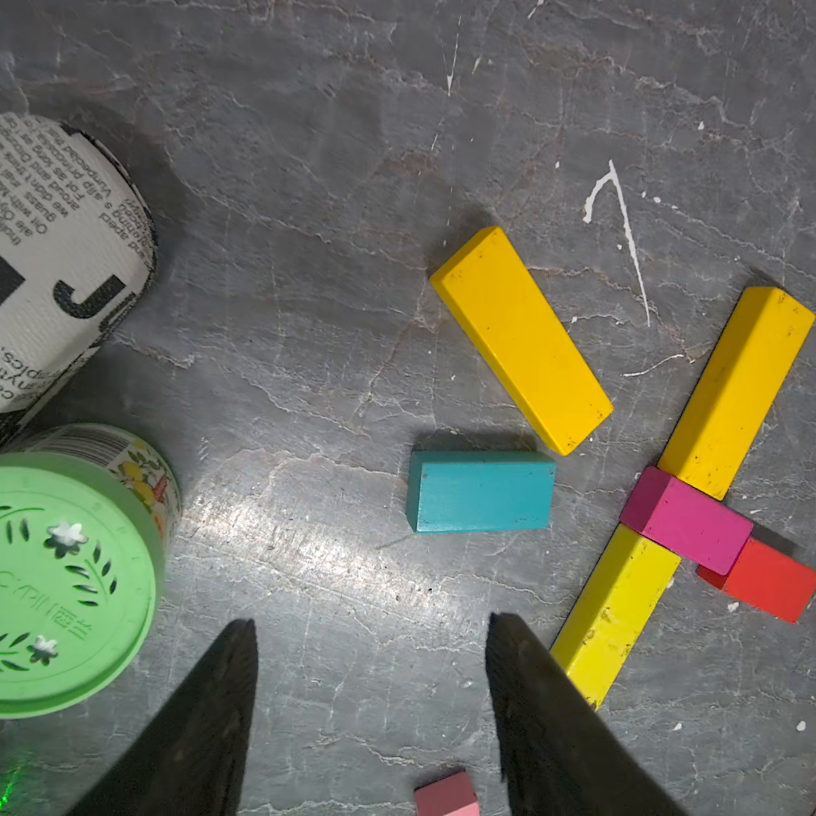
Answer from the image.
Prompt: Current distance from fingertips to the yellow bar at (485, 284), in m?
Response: 0.127 meters

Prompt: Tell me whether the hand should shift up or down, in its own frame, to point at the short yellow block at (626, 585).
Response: down

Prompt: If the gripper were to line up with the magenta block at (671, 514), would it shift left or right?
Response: right

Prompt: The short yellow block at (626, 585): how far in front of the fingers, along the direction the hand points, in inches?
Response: 3.5 inches

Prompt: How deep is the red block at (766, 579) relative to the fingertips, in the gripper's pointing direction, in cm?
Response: 10.4 centimeters

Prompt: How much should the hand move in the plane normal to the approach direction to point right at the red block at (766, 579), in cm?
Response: 20.0 centimeters to the right / 9.7 centimeters down

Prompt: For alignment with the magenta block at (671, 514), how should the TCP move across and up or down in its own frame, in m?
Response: 0.138 meters to the right / 0.055 meters down

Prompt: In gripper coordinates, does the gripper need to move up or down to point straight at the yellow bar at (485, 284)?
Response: up

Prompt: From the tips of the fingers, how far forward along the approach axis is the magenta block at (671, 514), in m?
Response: 0.102 meters

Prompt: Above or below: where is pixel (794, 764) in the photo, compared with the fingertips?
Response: below

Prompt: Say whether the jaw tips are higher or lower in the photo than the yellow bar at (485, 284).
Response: lower

